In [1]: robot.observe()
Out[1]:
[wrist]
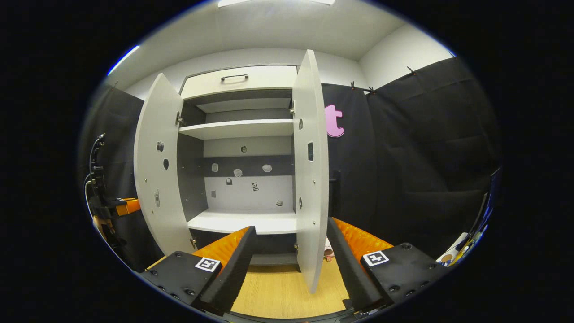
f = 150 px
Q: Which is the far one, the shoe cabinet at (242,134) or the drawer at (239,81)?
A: I'd go with the shoe cabinet.
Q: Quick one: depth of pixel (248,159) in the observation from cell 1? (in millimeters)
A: Close to 291 mm.
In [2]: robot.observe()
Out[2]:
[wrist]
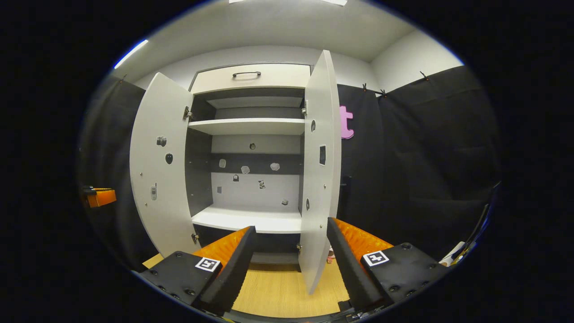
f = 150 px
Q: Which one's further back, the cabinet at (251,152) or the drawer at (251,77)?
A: The cabinet is the more distant one.
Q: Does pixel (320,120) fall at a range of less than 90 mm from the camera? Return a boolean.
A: false
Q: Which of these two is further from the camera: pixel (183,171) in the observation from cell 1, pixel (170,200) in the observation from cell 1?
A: Pixel (183,171) in the observation from cell 1 is farther.
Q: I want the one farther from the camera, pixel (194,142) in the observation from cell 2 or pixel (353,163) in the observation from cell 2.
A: Pixel (353,163) in the observation from cell 2 is deeper.
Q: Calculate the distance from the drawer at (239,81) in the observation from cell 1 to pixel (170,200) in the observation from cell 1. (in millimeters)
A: Roughly 229 mm in a straight line.
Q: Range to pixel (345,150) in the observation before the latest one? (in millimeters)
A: Approximately 401 mm.
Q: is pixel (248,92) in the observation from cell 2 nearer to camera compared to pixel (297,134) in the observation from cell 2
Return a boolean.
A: true
